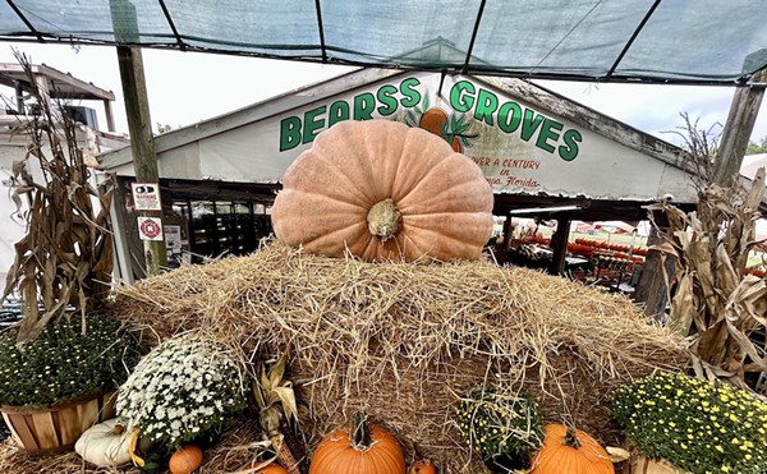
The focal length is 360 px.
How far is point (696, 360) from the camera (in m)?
1.560
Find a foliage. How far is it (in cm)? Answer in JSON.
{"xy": [182, 391], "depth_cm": 132.6}
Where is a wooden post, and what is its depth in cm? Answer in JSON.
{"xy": [141, 141], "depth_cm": 239.9}
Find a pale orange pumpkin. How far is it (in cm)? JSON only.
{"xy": [384, 197], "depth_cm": 169.7}
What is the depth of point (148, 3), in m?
1.919
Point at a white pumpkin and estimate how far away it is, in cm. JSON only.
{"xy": [105, 443], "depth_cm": 136.7}
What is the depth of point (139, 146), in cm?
239.5
